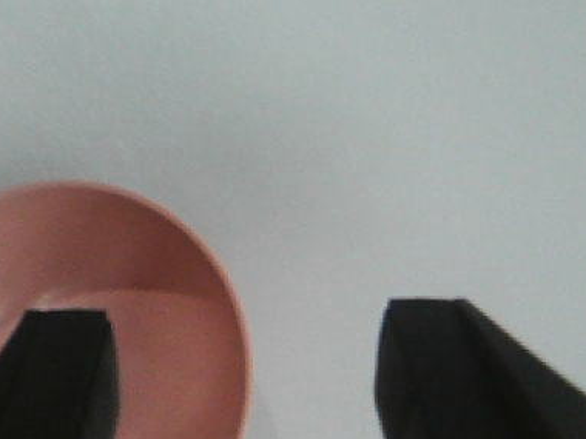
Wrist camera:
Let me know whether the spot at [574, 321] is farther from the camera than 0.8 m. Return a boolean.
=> false
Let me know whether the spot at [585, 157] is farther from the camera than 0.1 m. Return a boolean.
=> true
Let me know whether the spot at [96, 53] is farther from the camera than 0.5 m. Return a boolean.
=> false
